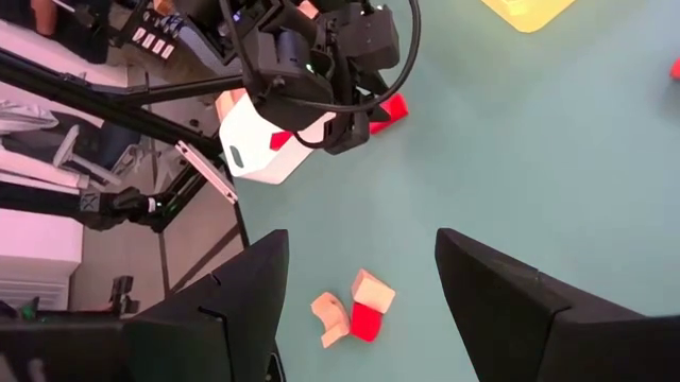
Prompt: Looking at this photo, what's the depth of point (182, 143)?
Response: 0.645 m

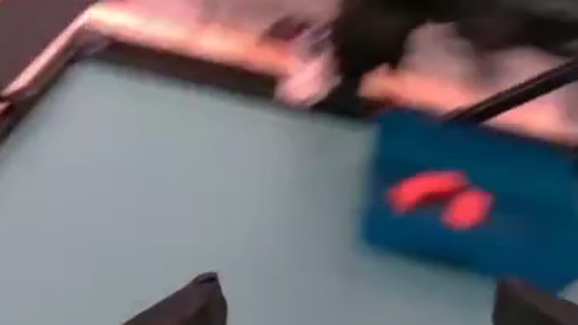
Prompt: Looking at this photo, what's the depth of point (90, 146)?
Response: 0.619 m

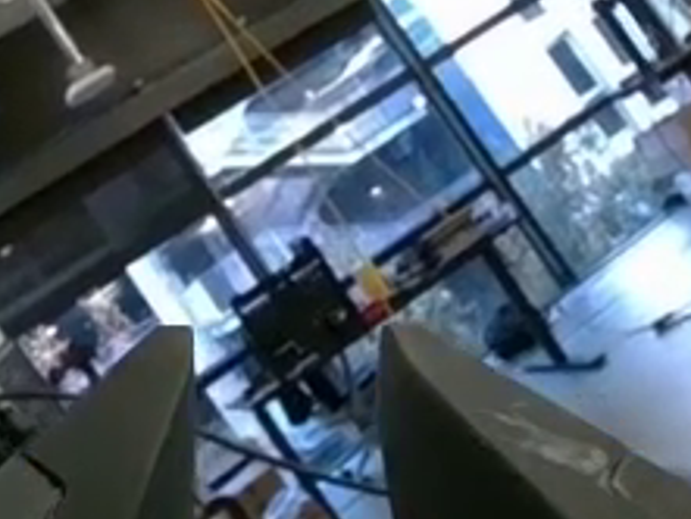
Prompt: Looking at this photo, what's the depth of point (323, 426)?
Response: 4.681 m

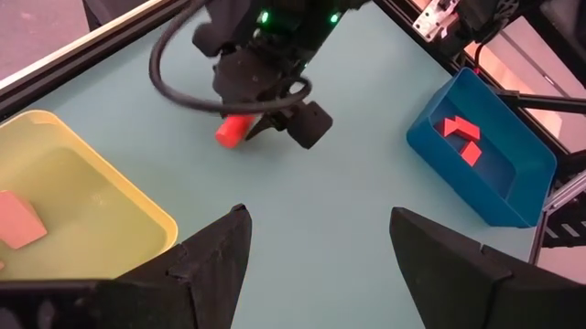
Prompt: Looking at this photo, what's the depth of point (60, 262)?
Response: 0.296 m

